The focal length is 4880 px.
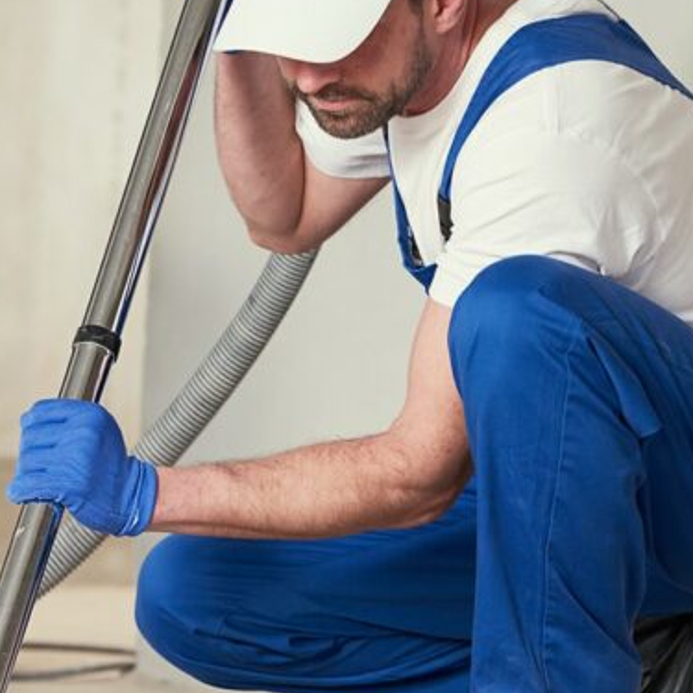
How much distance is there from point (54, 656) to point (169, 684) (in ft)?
1.66

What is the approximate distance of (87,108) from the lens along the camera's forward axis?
8295mm

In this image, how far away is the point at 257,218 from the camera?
4798 mm

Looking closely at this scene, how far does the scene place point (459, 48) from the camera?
13.7ft

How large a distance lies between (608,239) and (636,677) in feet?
1.19

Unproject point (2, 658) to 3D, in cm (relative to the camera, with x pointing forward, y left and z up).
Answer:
(399, 28, -26)

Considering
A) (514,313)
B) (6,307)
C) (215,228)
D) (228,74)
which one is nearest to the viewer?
(514,313)

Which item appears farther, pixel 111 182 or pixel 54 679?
pixel 111 182

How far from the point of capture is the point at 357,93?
4.06 meters

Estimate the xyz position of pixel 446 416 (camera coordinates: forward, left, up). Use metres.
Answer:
(3.99, -0.08, -0.06)

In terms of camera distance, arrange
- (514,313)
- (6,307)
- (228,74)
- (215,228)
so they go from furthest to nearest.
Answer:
(6,307) → (215,228) → (228,74) → (514,313)

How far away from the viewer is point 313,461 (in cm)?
388

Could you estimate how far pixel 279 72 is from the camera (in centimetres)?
473

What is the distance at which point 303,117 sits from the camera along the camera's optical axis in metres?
4.70

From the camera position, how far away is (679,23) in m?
5.48

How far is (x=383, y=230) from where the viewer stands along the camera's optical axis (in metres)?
6.14

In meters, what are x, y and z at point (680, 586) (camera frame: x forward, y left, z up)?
(4.36, -0.30, -0.21)

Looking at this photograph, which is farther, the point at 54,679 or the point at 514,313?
the point at 54,679

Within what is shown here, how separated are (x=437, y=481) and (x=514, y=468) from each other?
89mm

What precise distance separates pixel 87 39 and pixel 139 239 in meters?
4.05

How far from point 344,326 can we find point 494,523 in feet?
7.40

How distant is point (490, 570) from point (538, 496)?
0.08 meters

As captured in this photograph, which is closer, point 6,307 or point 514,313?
point 514,313
